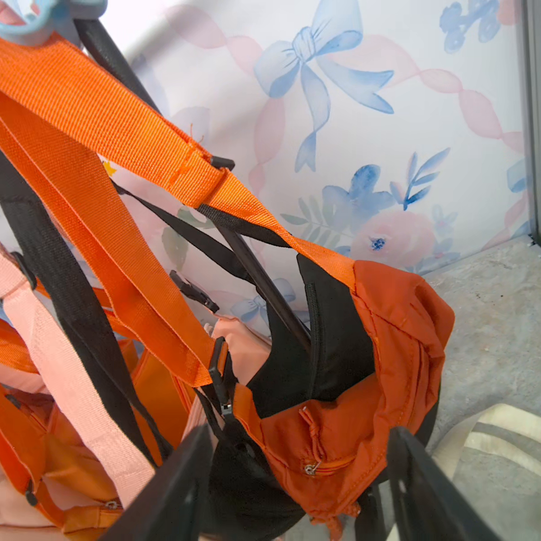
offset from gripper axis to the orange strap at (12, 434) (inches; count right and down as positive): -10.1, 5.9
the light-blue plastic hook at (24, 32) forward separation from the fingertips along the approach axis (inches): 4.6
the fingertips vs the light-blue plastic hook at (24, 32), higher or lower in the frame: lower
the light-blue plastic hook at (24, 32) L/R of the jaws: left
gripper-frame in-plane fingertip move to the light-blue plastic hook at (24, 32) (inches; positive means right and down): -5.5, -4.7
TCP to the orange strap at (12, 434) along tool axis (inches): 4.4
